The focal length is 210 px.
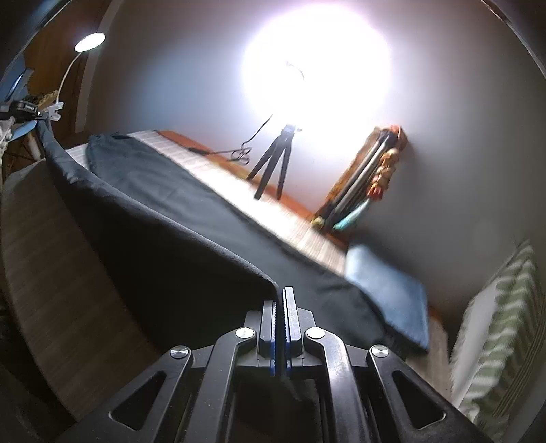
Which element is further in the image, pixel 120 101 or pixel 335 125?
pixel 120 101

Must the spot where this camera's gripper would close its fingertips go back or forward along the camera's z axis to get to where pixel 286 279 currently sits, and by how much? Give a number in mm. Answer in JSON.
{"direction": "forward", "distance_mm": 186}

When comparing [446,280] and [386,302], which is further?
[446,280]

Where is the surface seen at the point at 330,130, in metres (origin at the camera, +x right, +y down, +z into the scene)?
(0.134, -0.244, 0.456)

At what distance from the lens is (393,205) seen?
1.563ft

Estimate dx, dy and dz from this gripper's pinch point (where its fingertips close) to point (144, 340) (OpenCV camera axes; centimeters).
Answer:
(-13.0, 7.2, 2.9)

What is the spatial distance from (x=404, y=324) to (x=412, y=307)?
7.5cm

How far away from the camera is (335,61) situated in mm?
360

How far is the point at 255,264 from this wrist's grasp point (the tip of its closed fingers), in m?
0.188

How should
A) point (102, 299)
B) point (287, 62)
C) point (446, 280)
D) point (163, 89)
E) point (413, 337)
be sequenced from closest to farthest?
1. point (102, 299)
2. point (413, 337)
3. point (287, 62)
4. point (446, 280)
5. point (163, 89)

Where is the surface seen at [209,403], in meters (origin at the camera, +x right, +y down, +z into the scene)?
(-0.017, 0.045, 0.039)

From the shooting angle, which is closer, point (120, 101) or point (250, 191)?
point (250, 191)

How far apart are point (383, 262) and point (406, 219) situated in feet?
0.441

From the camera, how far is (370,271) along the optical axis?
416mm

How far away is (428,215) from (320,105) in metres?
0.391

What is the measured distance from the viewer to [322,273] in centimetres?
34.2

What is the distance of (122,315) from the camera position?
160 millimetres

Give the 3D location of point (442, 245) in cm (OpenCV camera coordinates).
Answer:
(46.8, 4.1, 45.2)

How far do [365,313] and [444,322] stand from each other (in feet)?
1.770

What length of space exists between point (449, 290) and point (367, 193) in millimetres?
452

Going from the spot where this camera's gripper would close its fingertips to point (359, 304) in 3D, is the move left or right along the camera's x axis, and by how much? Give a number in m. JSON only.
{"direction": "right", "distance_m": 0.130}

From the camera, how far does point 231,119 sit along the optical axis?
1.738 feet

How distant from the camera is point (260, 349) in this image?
0.069 m

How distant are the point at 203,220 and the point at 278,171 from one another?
0.272m

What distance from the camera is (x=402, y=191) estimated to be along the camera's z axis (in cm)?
45.2

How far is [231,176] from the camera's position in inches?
19.92

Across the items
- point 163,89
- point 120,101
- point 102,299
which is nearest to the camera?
point 102,299
